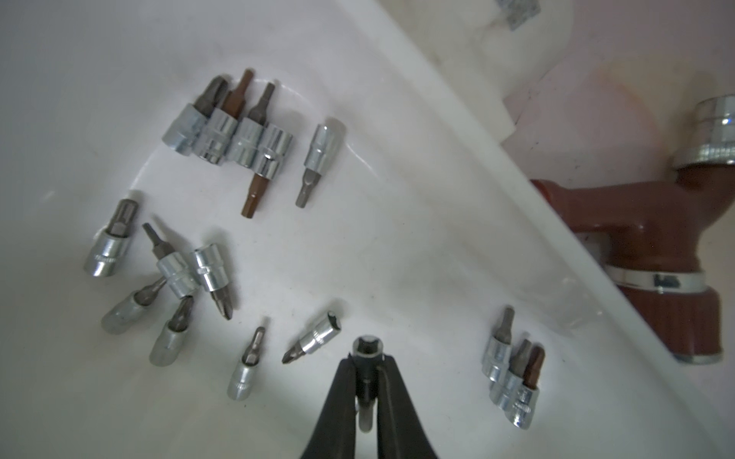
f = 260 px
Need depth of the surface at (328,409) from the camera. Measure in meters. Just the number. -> 0.070
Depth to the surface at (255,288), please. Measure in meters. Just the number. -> 0.122
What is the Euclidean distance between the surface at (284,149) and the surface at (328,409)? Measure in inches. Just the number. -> 3.5
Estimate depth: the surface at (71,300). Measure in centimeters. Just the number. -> 11.1
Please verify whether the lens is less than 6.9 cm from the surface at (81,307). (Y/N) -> N
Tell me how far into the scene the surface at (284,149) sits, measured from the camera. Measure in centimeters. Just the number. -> 10.7
